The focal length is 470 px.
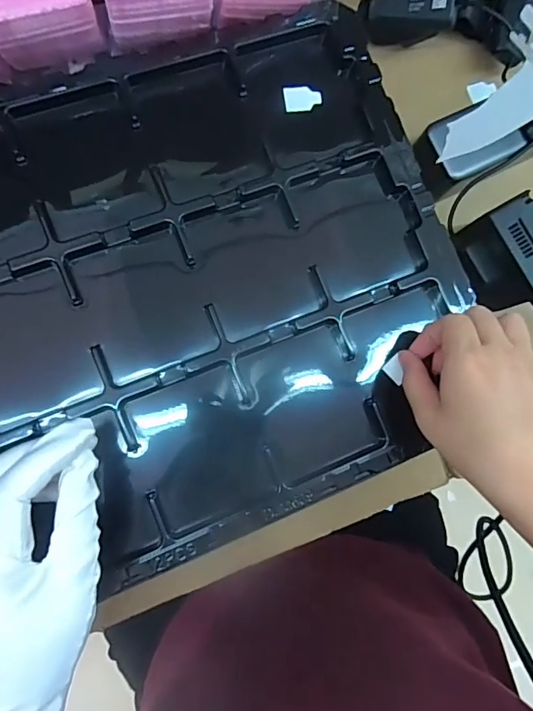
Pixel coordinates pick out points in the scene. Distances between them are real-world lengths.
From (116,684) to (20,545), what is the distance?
40.7cm

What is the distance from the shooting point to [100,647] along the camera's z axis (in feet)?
1.708

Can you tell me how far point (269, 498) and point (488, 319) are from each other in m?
0.188

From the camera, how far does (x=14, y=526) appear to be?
222mm

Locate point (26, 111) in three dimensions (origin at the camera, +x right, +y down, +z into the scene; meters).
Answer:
(-0.165, -0.167, 0.322)

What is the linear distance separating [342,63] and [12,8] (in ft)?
0.744

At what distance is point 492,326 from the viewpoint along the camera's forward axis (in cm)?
30.4

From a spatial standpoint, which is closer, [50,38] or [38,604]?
[38,604]

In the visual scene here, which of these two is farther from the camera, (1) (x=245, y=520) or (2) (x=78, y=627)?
(1) (x=245, y=520)

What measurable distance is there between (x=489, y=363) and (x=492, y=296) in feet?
0.434

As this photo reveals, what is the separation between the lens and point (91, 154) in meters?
0.584

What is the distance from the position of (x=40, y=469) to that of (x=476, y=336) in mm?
259

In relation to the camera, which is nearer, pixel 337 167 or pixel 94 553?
pixel 94 553

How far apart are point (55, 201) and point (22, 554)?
0.481 m

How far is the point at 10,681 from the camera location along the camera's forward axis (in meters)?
0.222

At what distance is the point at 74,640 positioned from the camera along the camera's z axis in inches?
9.29

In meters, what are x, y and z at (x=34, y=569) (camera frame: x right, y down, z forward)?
(-0.112, 0.103, 0.226)

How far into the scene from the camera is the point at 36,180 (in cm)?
55.4

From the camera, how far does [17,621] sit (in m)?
0.219

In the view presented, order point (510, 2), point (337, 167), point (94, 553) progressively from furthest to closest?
point (510, 2) > point (337, 167) > point (94, 553)

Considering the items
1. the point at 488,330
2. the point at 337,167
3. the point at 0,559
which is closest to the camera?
the point at 0,559

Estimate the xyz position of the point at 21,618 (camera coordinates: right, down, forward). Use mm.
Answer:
(-114, 123, 219)

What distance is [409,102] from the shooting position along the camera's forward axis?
0.464 meters
